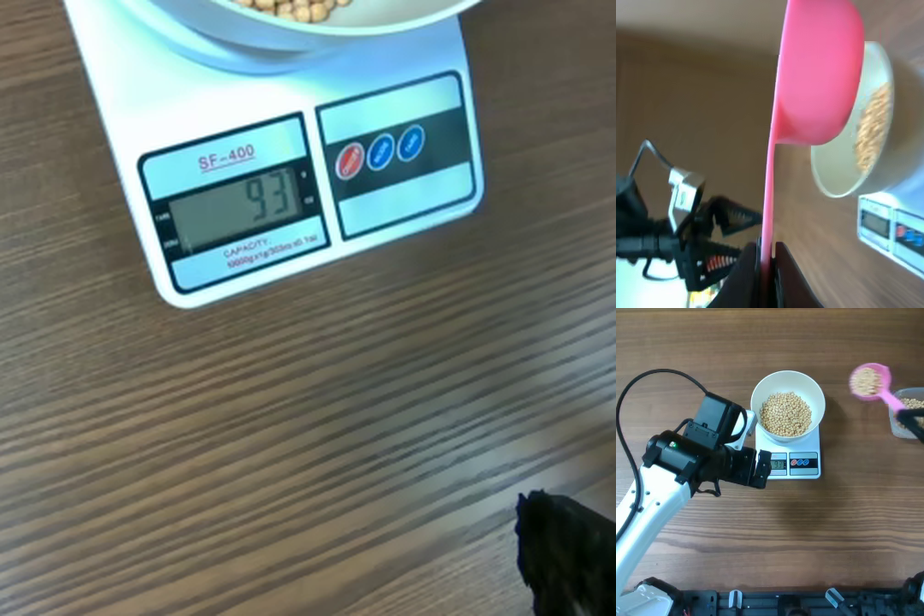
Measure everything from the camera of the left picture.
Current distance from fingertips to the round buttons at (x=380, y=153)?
0.187 meters.
